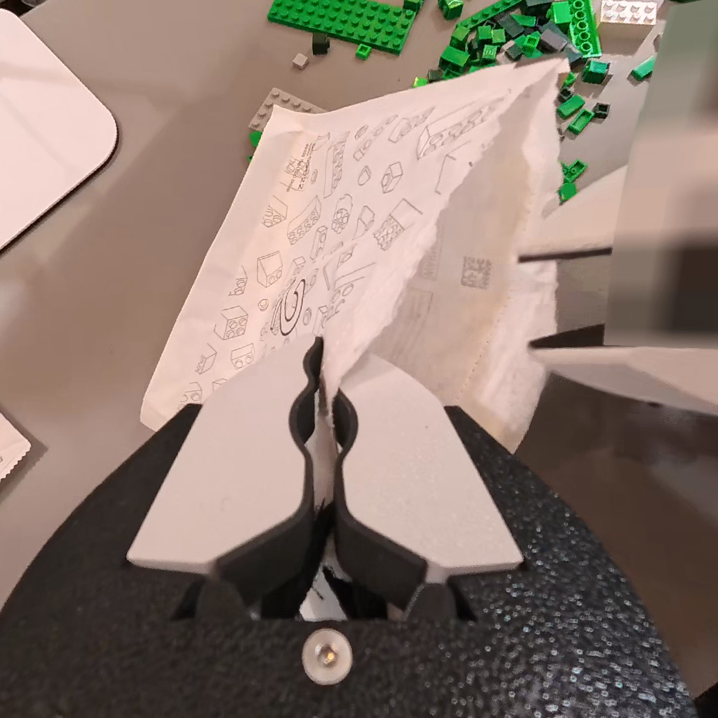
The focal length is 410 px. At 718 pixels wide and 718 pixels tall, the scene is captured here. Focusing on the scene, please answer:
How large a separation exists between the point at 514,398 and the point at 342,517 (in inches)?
3.05

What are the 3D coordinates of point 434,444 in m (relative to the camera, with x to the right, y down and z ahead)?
(0.015, 0.018, 0.087)

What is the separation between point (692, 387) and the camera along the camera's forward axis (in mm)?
106

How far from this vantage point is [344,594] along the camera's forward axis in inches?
8.40

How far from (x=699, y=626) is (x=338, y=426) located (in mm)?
237

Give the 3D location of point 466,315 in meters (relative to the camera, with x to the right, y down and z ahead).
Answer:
(0.033, -0.013, 0.135)

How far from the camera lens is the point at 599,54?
0.277 m

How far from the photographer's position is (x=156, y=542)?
6.3 cm

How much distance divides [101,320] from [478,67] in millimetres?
288

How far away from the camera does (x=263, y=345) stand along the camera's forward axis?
0.613 feet

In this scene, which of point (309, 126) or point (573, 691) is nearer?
point (573, 691)

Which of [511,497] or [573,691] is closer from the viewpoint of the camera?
[573,691]

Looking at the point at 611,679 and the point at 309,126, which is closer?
the point at 611,679

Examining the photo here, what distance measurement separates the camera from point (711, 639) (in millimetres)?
216

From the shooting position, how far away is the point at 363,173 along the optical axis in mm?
156

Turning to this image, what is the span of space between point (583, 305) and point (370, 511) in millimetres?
225

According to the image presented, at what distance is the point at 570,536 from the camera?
7.0cm

